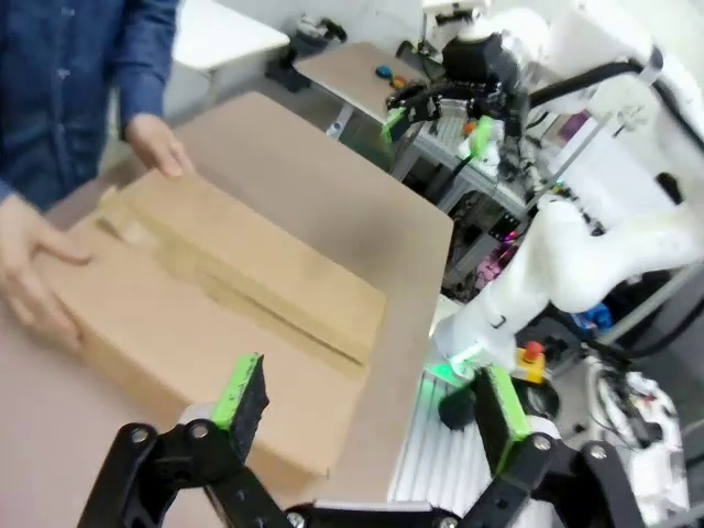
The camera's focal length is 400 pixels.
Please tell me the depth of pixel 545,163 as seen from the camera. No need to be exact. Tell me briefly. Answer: Pixel 545,163 sits 2.04 m from the camera.
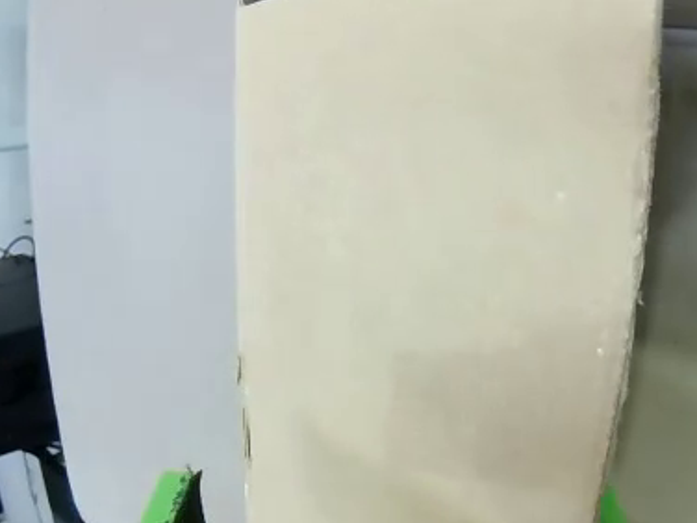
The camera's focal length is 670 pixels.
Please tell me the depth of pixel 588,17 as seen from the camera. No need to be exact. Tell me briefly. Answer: Pixel 588,17 sits 0.09 m from the camera.
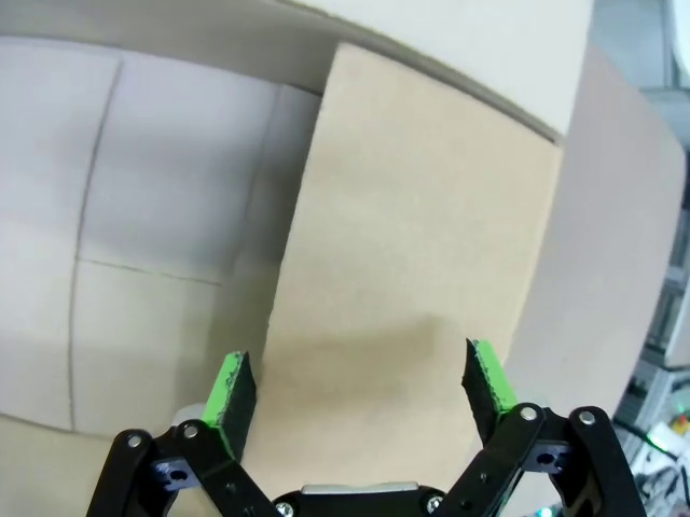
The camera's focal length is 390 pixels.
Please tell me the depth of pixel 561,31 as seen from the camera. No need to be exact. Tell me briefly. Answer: Pixel 561,31 sits 0.14 m from the camera.
